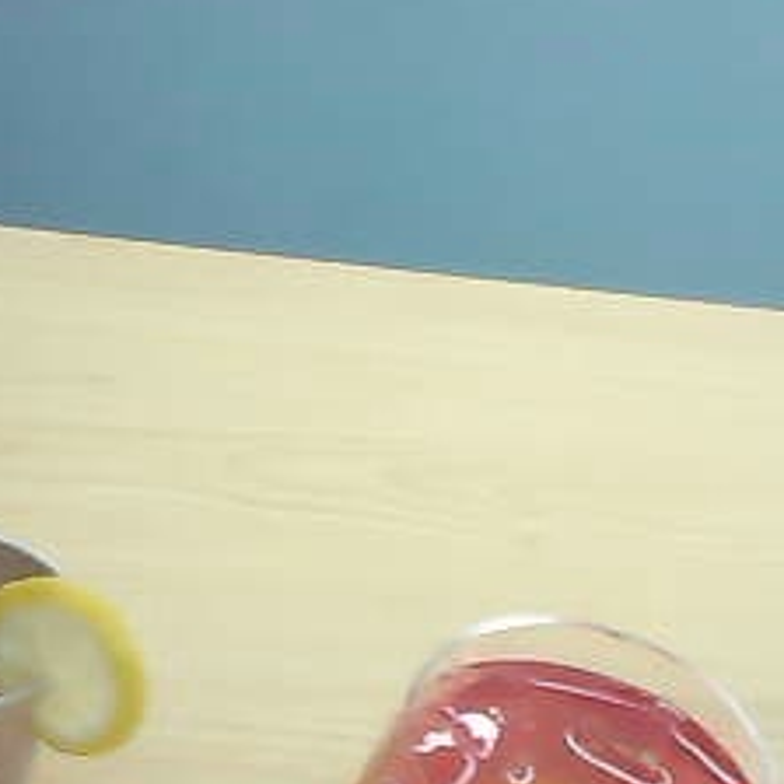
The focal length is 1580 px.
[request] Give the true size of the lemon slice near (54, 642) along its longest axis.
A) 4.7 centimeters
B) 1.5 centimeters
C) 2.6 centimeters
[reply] A
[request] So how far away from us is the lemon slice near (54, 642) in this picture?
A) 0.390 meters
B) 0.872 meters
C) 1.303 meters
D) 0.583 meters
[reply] A
